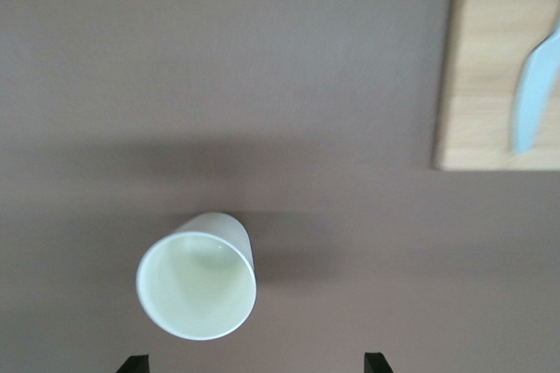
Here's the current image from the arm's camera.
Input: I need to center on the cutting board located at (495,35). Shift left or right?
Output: right
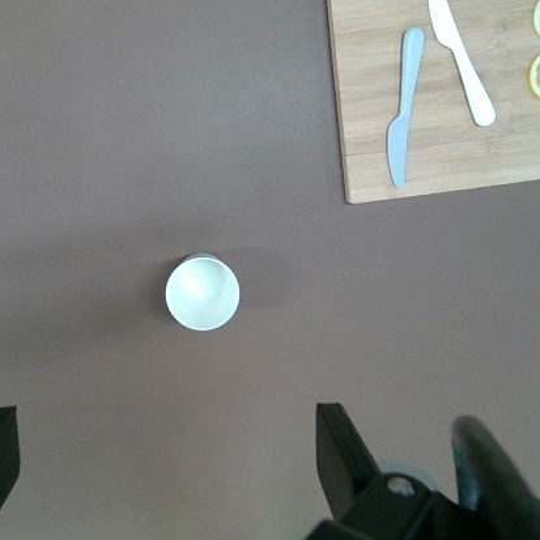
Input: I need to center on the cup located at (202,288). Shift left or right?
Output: right
